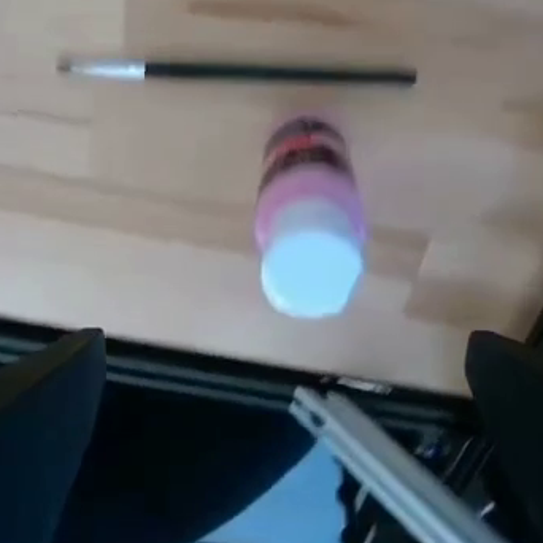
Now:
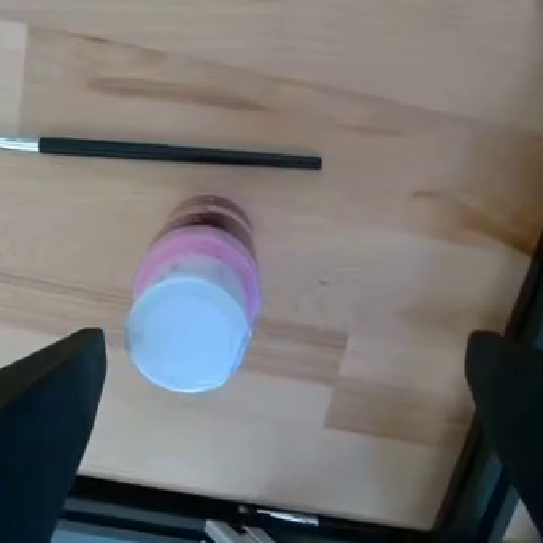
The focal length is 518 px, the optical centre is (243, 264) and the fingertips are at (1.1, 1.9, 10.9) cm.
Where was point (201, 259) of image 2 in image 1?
[319, 206]
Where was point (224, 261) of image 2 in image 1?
[337, 203]
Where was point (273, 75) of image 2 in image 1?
out of view
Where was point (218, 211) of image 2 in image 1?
[320, 141]
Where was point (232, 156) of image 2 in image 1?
[329, 74]
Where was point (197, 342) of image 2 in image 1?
[318, 281]
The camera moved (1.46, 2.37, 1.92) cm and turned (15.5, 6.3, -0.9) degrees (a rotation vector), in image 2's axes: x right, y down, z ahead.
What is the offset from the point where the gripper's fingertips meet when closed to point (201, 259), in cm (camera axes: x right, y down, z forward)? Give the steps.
Same point in image 1: (319, 206)
Lens distortion: small
With the camera's turn undone = (319, 206) rotated by (-15.5, -6.3, 0.9) degrees = (261, 348)
Parallax in y = 348 - 259 = 89 px
Pixels from centre = 348 - 264 = 84 px
Depth = (focal length * move down - pixels from centre * move ahead) / parallax = (518 * 2.37 - 84 * 1.92) / 89 = (1227.66 - 161.28) / 89 = 1066.38 / 89 = 12.0 cm
Right of the camera = (x - centre x) * depth / focal length = (201 - 243) * 12.0 / 518 = -1.0 cm
Down from the camera = (y - centre y) * depth / focal length = (259 - 264) * 12.0 / 518 = -0.1 cm
Offset = (right, down, depth) - fingertips = (-1.0, -0.1, 12.0) - (1.1, 1.9, 10.9) = (-2.1, -2.0, 1.1) cm
Between the fingers? no
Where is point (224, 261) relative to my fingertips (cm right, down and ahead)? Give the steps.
Same point in image 1: (337, 203)
Lens distortion: small
With the camera's turn undone = (337, 203) rotated by (-15.5, -6.3, 0.9) degrees = (279, 345)
Parallax in y = 345 - 261 = 84 px
Pixels from centre = 345 - 264 = 81 px
Depth = (focal length * move down - pixels from centre * move ahead) / parallax = (518 * 2.37 - 81 * 1.92) / 84 = (1227.66 - 155.52) / 84 = 1072.14 / 84 = 12.8 cm
Right of the camera = (x - centre x) * depth / focal length = (224 - 243) * 12.8 / 518 = -0.5 cm
Down from the camera = (y - centre y) * depth / focal length = (261 - 264) * 12.8 / 518 = -0.1 cm
Offset = (right, down, depth) - fingertips = (-0.5, -0.1, 12.8) - (1.1, 1.9, 10.9) = (-1.6, -2.0, 1.9) cm
Between the fingers? no
